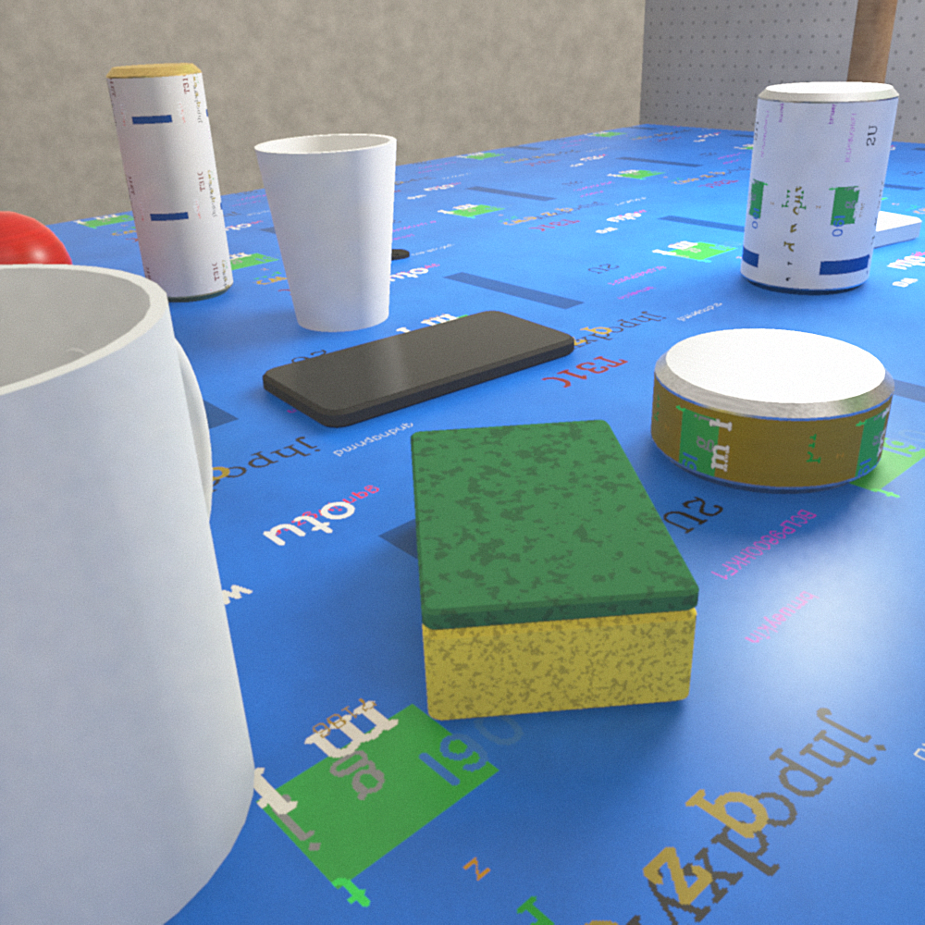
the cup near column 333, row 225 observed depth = 47 cm
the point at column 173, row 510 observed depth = 16 cm
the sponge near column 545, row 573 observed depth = 22 cm
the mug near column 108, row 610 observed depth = 15 cm
